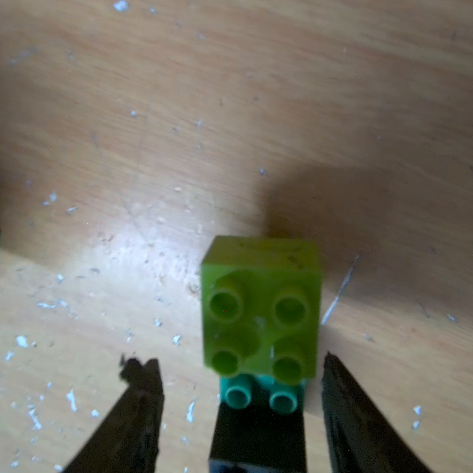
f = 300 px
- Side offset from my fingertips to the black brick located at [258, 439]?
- For the black brick located at [258, 439]: 0.007 metres right.
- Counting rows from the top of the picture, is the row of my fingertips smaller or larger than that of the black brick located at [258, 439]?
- The row number is smaller for the fingertips.
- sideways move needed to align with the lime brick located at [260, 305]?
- 0.006 metres right or so.
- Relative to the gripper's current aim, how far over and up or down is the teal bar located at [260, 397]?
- 0.009 metres right and 0.018 metres down, then it's aligned.
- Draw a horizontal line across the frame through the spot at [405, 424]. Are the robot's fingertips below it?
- No.
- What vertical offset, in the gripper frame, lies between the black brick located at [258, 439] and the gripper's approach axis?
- 0.021 metres down in the tool frame.
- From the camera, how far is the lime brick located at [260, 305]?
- I'd say 0.077 metres.
